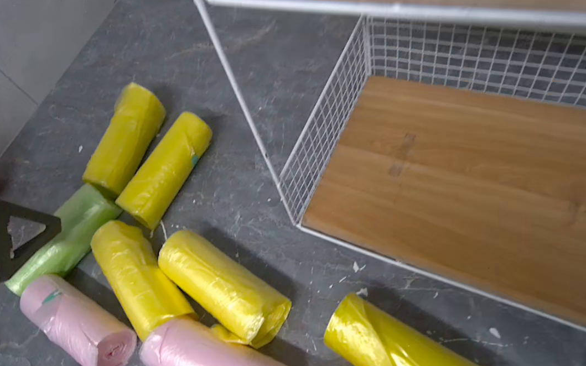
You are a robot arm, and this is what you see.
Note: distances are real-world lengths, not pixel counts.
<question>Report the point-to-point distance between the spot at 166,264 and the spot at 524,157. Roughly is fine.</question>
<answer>I get 0.36m.</answer>
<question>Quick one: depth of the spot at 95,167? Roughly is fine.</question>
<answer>Somewhere near 0.45m.</answer>
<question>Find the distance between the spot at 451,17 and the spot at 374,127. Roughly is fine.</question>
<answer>Estimated: 0.27m.</answer>
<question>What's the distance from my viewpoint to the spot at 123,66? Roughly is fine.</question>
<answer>It's 0.61m away.</answer>
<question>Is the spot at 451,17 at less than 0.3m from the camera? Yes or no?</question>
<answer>yes</answer>
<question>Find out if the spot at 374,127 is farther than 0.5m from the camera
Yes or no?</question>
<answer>no</answer>
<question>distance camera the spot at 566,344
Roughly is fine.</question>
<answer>0.28m.</answer>
